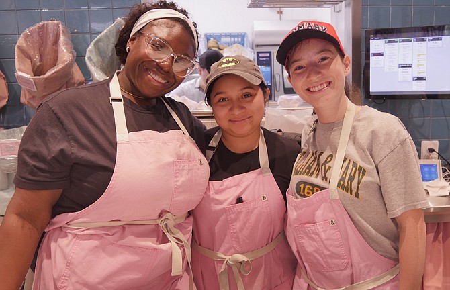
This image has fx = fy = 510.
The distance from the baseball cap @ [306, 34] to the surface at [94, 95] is 52 cm.
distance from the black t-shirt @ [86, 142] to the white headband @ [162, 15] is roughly 36 cm
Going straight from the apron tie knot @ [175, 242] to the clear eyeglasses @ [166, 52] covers 46 cm.
